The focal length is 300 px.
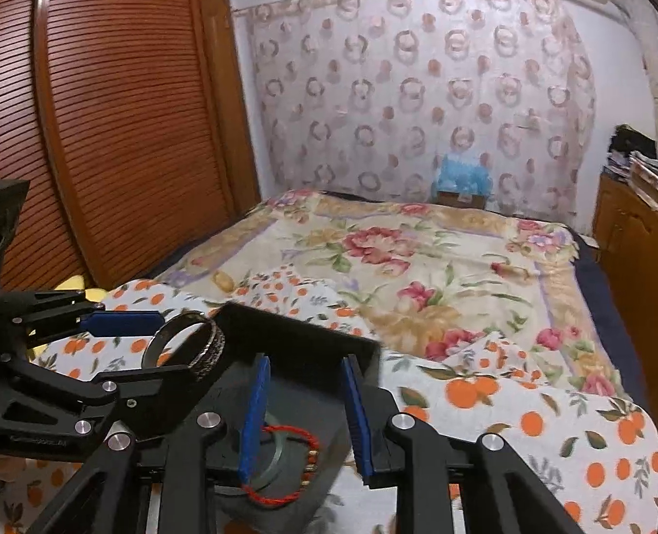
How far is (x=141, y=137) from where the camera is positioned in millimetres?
812

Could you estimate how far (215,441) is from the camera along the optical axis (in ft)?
0.214

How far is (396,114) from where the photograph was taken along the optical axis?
1688 mm

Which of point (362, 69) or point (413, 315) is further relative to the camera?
point (362, 69)

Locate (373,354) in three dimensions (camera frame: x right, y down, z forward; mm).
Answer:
(27, 52, 174)

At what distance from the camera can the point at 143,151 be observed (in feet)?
2.735

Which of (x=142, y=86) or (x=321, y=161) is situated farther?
(x=321, y=161)

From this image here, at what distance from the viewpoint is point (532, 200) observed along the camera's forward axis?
5.041ft

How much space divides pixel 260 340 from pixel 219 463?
0.553 feet

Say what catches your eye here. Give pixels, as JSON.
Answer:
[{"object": "red cord bracelet", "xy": [281, 466]}]

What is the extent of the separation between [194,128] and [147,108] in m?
0.246

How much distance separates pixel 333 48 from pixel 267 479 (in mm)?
2119

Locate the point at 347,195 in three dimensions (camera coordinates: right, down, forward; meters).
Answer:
(0.094, -0.350, 1.445)

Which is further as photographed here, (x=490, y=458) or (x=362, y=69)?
(x=362, y=69)

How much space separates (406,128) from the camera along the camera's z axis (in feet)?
5.633

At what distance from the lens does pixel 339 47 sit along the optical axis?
156.4cm

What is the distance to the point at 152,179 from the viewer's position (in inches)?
35.27

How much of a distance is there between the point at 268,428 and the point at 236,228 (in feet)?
3.401
